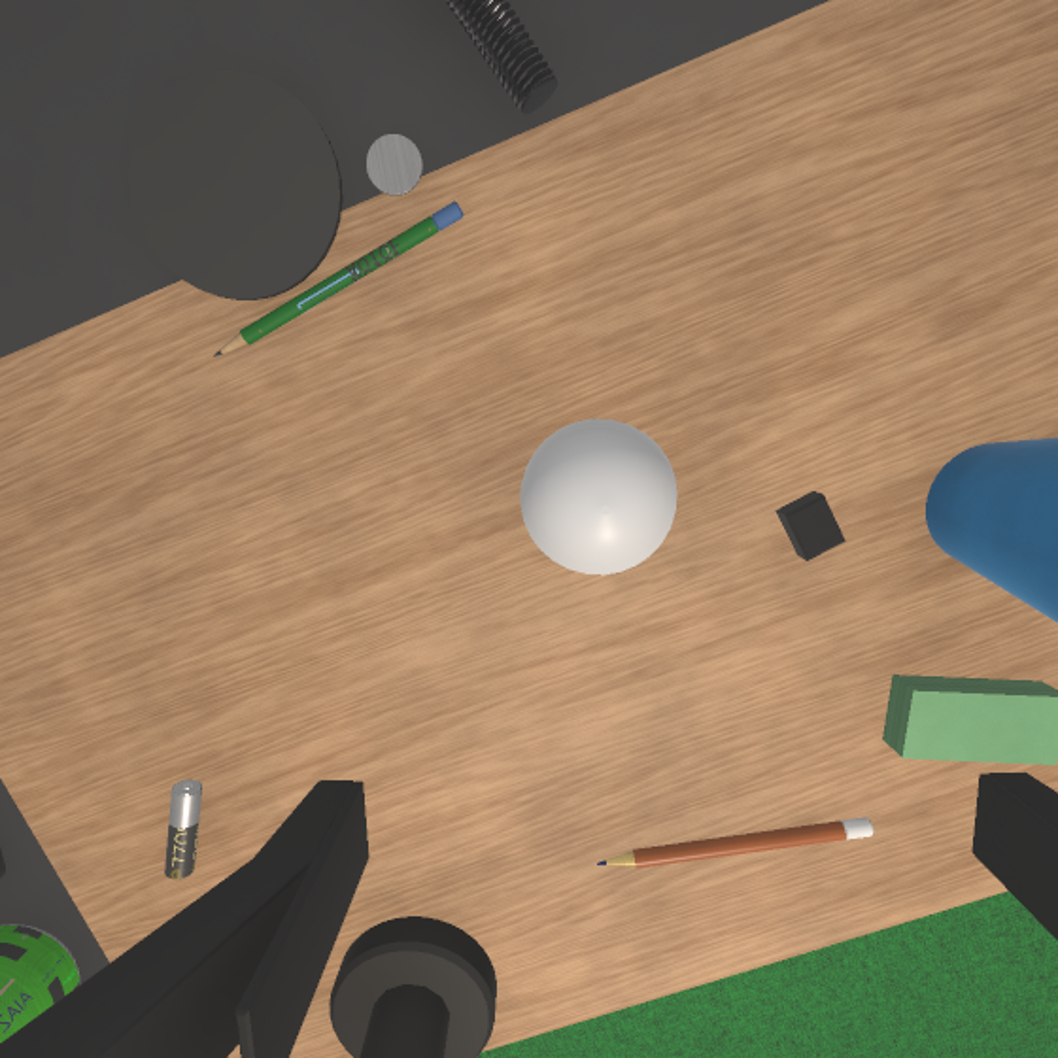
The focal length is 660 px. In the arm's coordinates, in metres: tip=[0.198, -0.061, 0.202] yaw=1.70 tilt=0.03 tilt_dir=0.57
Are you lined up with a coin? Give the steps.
Coin: pixel (393, 165)
Going straight down, the gripper lands at: (581, 539)
Error right in the image ≈ -0.076 m
Error up in the image ≈ 0.156 m
Image right, in the arm's axes = (cos(yaw), sin(yaw)) = (cos(1.70), sin(1.70)) = (-0.129, 0.992)
Image up, in the arm's axes = (-sin(yaw), cos(yaw)) = (-0.992, -0.129)
Move = error right · image right + error up · image up = -0.076 · (-0.129, 0.992) + 0.156 · (-0.992, -0.129) = (-0.145, -0.096) m
Target = tip + move = (0.198, -0.061) + (-0.145, -0.096) = (0.053, -0.157) m
Length of the move = √((-0.145)² + (-0.096)²) = 0.174 m
Lined up (within 0.02 m)? 0.174 ≥ 0.02, so no
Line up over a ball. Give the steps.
Ball: pixel (597, 497)
Going straight down, the gripper lands at: (581, 539)
Error right in the image ≈ 0.006 m
Error up in the image ≈ 0.017 m
Image right, in the arm's axes = (cos(yaw), sin(yaw)) = (cos(1.70), sin(1.70)) = (-0.129, 0.992)
Image up, in the arm's axes = (-sin(yaw), cos(yaw)) = (-0.992, -0.129)
Move = error right · image right + error up · image up = 0.006 · (-0.129, 0.992) + 0.017 · (-0.992, -0.129) = (-0.018, 0.004) m
Target = tip + move = (0.198, -0.061) + (-0.018, 0.004) = (0.180, -0.057) m
Length of the move = √((-0.018)² + 0.004²) = 0.018 m
Lined up to begin with (within 0.02 m)? 0.018 < 0.02, so yes
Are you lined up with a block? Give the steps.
Block: pixel (811, 526)
Going straight down, the gripper lands at: (581, 539)
Error right in the image ≈ 0.109 m
Error up in the image ≈ -0.007 m
Image right, in the arm's axes = (cos(yaw), sin(yaw)) = (cos(1.70), sin(1.70)) = (-0.129, 0.992)
Image up, in the arm's axes = (-sin(yaw), cos(yaw)) = (-0.992, -0.129)
Move = error right · image right + error up · image up = 0.109 · (-0.129, 0.992) + (-0.007) · (-0.992, -0.129) = (-0.007, 0.109) m
Target = tip + move = (0.198, -0.061) + (-0.007, 0.109) = (0.191, 0.048) m
Length of the move = √((-0.007)² + 0.109²) = 0.109 m
Lined up (within 0.02 m)? 0.109 ≥ 0.02, so no
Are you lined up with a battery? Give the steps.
Battery: pixel (184, 828)
Going straight down, the gripper lands at: (581, 539)
Error right in the image ≈ -0.204 m
Error up in the image ≈ -0.158 m
Image right, in the arm's axes = (cos(yaw), sin(yaw)) = (cos(1.70), sin(1.70)) = (-0.129, 0.992)
Image up, in the arm's axes = (-sin(yaw), cos(yaw)) = (-0.992, -0.129)
Move = error right · image right + error up · image up = -0.204 · (-0.129, 0.992) + (-0.158) · (-0.992, -0.129) = (0.183, -0.182) m
Target = tip + move = (0.198, -0.061) + (0.183, -0.182) = (0.381, -0.243) m
Length of the move = √(0.183² + (-0.182)²) = 0.258 m
Lined up (within 0.02 m)? 0.258 ≥ 0.02, so no
